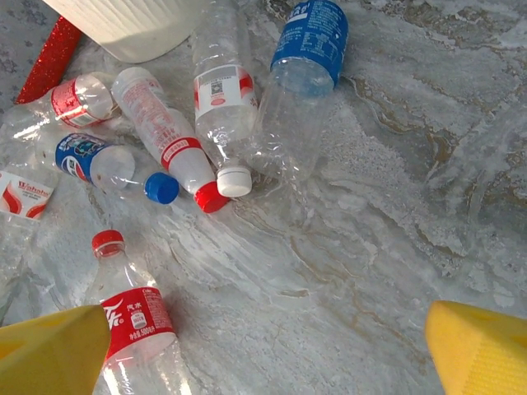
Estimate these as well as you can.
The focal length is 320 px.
I want to know how far the blue-labelled bottle seen at (306, 63) is from the camera.
28.1cm

How far does the blue cap seen at (161, 187) lie from the point of view of this shot?
31.9cm

Is the red cap seen at (207, 197) small enough across to fit a 3.6cm opening? (Y/N)
Y

I need the width of the blue cap seen at (161, 187).
3.3cm

